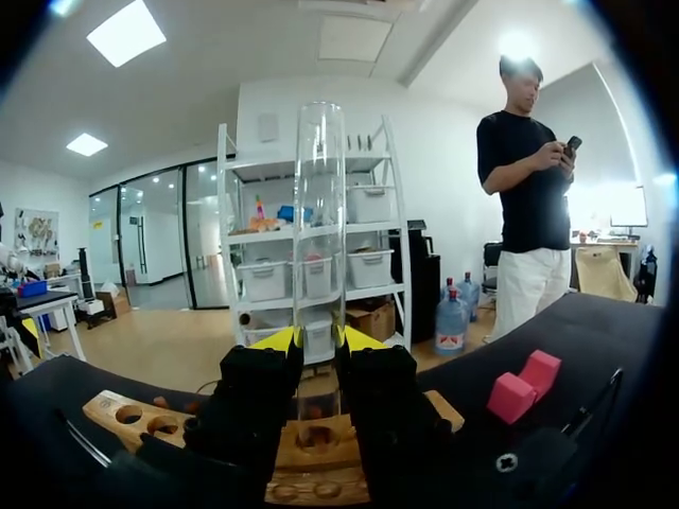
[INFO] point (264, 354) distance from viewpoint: 0.08 m.
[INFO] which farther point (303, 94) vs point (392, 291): Point (303, 94).
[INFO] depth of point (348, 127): 1.80 m.
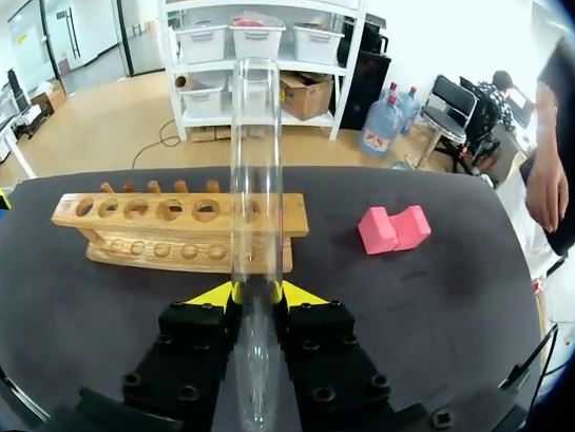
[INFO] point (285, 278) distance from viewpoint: 0.22 m.
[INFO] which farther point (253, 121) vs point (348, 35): Point (348, 35).
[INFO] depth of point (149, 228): 0.14 m.
